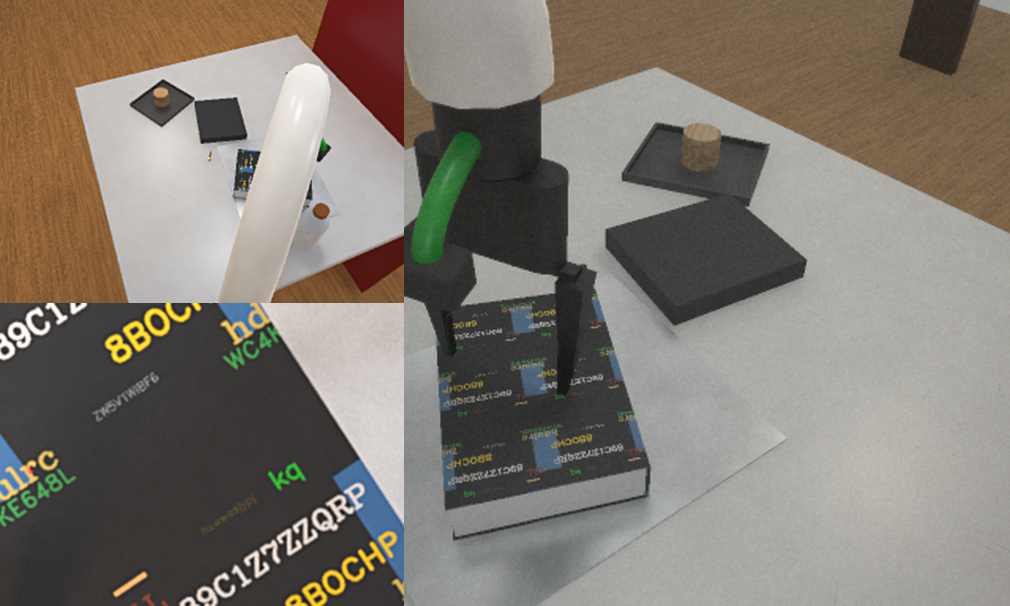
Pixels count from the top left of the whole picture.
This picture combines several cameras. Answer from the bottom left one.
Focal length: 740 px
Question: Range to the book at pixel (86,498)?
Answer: 150 mm.

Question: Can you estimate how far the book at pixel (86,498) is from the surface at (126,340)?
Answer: 33 mm.

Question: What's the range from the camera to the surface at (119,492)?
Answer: 150 mm.

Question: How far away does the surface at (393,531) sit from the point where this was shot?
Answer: 156 mm.

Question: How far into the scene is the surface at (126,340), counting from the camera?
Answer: 144 mm.

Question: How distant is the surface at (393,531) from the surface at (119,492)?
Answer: 57 mm.

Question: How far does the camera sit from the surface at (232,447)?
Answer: 150 mm.

